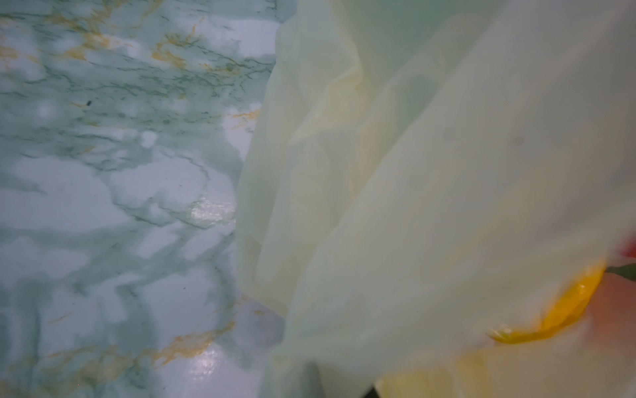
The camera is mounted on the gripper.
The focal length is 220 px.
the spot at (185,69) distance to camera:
12.5 centimetres
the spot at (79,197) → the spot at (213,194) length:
6.0 centimetres
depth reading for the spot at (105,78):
11.6 centimetres
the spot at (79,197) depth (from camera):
10.9 centimetres
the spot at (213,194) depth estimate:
12.2 centimetres
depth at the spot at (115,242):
11.0 centimetres
